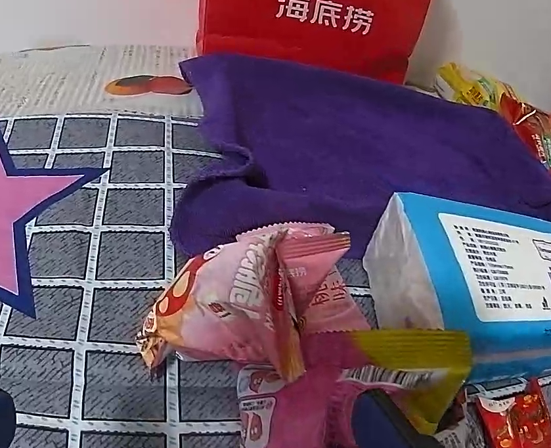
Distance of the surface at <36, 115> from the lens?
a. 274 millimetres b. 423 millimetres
a. 274 millimetres
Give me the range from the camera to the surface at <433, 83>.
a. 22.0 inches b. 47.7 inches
a. 22.0 inches
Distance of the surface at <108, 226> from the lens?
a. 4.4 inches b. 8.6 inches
b. 8.6 inches
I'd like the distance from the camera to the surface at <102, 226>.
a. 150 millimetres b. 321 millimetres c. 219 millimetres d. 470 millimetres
c. 219 millimetres
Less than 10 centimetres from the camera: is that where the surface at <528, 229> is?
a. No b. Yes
a. No
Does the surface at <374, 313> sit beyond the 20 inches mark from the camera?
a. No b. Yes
a. No
